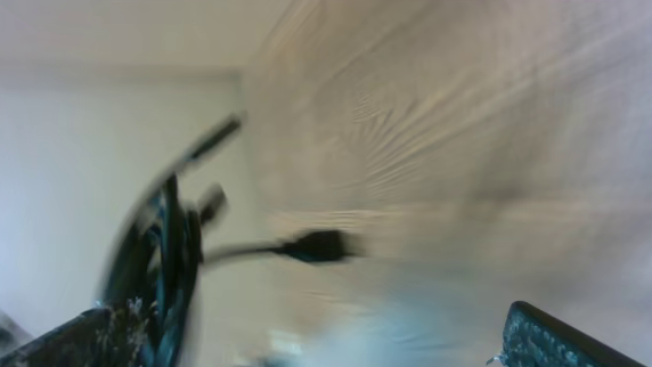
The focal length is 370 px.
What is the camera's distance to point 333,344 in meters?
0.727

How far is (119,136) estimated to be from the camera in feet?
2.835

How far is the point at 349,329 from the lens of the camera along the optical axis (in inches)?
25.86

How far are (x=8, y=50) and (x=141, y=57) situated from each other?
0.721 ft

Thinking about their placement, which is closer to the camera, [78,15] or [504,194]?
[504,194]

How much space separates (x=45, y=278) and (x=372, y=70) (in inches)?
31.39

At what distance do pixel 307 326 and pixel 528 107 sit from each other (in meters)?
0.690

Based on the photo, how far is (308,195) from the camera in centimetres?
71.9

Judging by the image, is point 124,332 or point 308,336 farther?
point 308,336

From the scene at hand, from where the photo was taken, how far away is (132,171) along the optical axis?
874mm

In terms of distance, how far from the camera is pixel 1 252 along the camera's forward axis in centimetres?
74.7

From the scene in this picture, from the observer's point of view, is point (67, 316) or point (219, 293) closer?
point (67, 316)

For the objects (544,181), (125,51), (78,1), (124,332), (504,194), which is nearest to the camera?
(124,332)

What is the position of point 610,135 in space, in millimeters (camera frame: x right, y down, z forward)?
(200, -34, 258)

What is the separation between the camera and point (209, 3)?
0.625m

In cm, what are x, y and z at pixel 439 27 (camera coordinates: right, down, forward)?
(11.6, -15.9, 37.5)

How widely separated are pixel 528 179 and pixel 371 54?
259 mm

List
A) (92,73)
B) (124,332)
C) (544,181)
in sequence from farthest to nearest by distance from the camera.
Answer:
(92,73), (544,181), (124,332)

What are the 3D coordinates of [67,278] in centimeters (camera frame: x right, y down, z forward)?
(-55.8, 20.6, 79.3)

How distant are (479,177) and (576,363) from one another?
0.312m

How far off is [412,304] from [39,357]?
1.552ft

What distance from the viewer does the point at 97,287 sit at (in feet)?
2.685

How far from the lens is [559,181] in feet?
0.963
